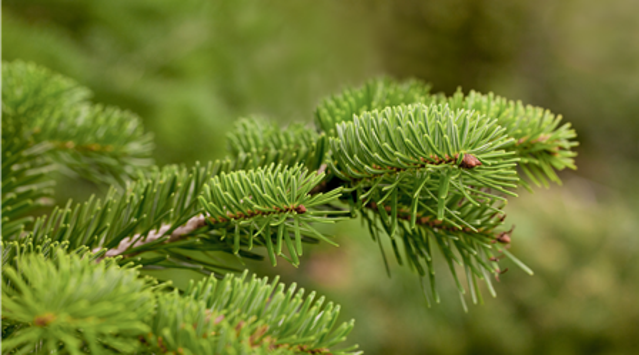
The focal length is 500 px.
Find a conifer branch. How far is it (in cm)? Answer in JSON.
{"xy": [275, 144], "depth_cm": 26.9}
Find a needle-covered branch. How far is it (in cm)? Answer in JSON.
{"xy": [270, 207], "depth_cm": 18.9}
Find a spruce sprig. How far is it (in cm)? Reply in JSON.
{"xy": [422, 154], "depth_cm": 18.6}
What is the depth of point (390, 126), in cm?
19.3
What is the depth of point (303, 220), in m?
0.193
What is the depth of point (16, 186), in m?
0.253
